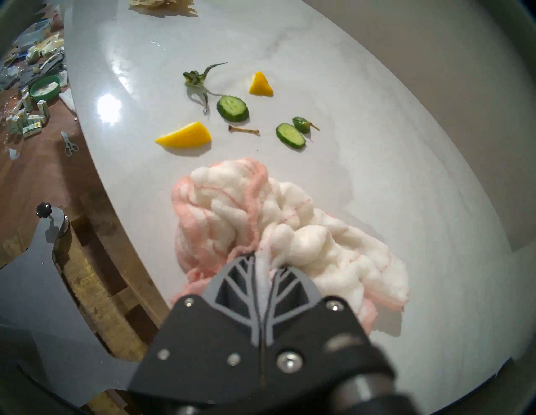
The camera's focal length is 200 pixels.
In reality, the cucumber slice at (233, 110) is 27 mm wide.
